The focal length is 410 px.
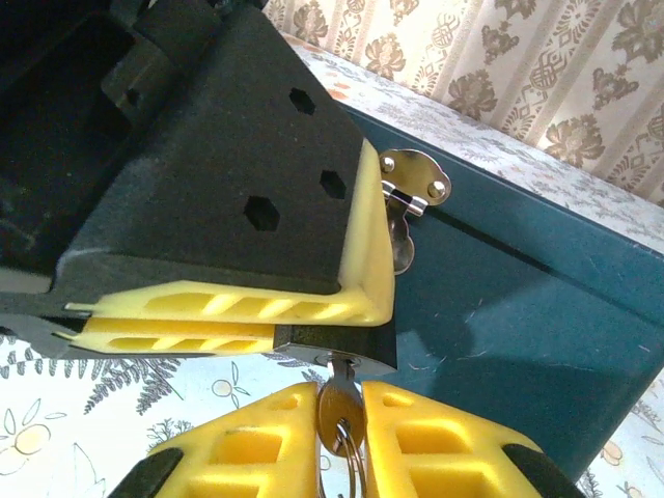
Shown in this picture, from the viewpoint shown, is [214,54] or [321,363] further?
[321,363]

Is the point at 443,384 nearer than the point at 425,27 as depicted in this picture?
Yes

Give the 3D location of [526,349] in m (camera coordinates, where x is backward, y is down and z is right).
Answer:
(-0.115, 0.029, 0.055)

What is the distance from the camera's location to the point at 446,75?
55.3cm

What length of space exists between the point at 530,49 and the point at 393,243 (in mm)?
493

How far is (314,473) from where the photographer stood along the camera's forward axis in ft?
0.226

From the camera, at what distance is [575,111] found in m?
0.487

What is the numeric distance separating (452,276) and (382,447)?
66 mm

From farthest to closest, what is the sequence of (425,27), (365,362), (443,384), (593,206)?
(425,27)
(593,206)
(443,384)
(365,362)

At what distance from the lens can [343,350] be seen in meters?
0.088

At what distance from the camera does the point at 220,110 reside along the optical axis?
6.0 cm

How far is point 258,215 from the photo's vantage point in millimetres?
62

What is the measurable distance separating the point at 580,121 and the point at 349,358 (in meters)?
0.526

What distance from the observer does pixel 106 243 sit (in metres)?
0.045

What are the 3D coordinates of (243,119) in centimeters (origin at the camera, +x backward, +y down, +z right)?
(-6.3, -2.0, -1.4)

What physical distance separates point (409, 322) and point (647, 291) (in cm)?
6.2

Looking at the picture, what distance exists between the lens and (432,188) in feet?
0.374

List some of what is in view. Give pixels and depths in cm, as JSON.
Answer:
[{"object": "key", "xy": [341, 416], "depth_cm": 8.1}, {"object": "padlock", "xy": [337, 346], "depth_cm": 8.8}]
